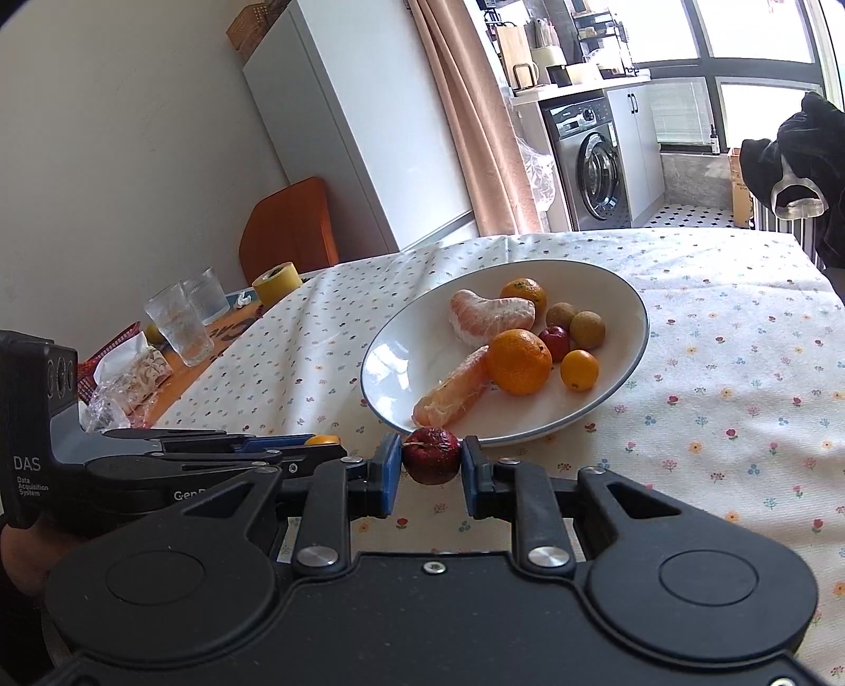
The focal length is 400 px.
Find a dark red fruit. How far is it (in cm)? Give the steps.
Pixel: (429, 451)
Edge pixels: (431, 428), (431, 484)
Apparent span = 484 - 428 = 56 px
True span ≈ 1.9 cm
Distance = focal length × true span / apparent span = 400 × 1.9 / 56 = 13.6 cm
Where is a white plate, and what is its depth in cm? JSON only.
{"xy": [418, 349], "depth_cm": 32.7}
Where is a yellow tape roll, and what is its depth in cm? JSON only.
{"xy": [280, 282], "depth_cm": 60.4}
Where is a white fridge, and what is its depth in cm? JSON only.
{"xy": [338, 77], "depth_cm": 85.1}
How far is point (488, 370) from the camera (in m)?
0.253
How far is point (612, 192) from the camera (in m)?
1.752
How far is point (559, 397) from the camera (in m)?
0.242
